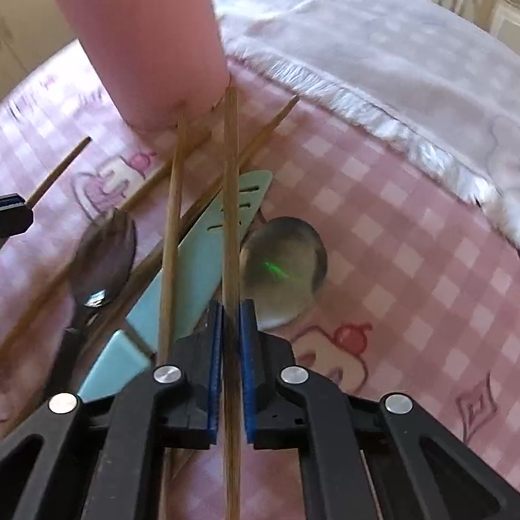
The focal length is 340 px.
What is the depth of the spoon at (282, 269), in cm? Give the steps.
True size ~ 4.2 cm
Edge pixels: (260, 228), (305, 311)
Size in pixels = sqrt((305 - 260)**2 + (311 - 228)**2) = 94 px
Distance = focal length * true size / size in pixels = 340 * 4.2 / 94 = 15.2 cm
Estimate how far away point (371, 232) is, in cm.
14.7
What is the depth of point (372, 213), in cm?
15.1
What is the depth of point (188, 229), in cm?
16.1
